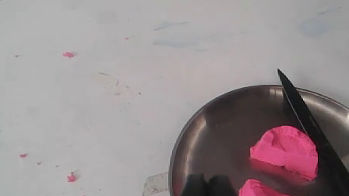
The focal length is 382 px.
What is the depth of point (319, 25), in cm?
62.5
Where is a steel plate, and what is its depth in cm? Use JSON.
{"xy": [212, 134], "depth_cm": 46.0}
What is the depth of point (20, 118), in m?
0.46
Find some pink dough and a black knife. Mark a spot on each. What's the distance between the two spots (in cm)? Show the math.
Pink dough: at (286, 150), depth ~ 42.6 cm
Black knife: at (329, 157), depth ~ 41.9 cm
Difference across the image ~ 4.5 cm
Depth difference = 42.6 - 41.9 = 0.7 cm
Total distance = sqrt(difference across the image**2 + depth difference**2) = sqrt(4.5**2 + 0.7**2) = 4.6 cm
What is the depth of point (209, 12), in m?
0.63
